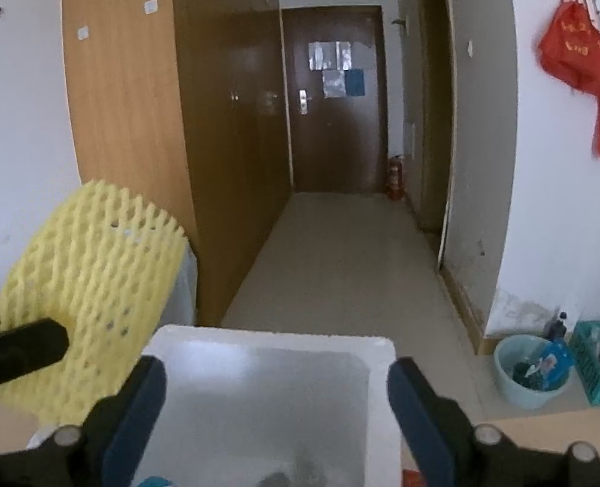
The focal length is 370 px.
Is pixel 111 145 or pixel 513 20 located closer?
pixel 513 20

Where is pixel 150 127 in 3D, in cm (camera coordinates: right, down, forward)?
(-61.0, -49.2, 138.3)

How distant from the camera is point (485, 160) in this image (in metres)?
1.460

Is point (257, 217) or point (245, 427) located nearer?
point (245, 427)

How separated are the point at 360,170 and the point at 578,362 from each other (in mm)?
2949

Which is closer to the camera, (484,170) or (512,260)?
(512,260)

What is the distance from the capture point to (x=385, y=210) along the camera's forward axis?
3.388m

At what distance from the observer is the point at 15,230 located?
3.674 ft

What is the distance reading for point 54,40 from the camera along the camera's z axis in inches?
46.66

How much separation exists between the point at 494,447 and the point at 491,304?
60.11 inches

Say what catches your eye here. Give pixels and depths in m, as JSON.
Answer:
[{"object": "white foam box", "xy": [385, 486], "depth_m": 0.140}, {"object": "light blue bin", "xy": [528, 371], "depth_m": 1.190}]

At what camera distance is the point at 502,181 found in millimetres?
1286

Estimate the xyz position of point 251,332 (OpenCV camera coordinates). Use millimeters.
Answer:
(-35, 64, 258)

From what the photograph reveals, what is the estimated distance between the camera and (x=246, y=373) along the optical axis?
25.4cm

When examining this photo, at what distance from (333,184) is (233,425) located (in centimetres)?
374.5

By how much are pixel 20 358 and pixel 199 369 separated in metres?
0.167

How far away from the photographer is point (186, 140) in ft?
4.635

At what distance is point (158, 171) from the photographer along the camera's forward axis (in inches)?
57.33
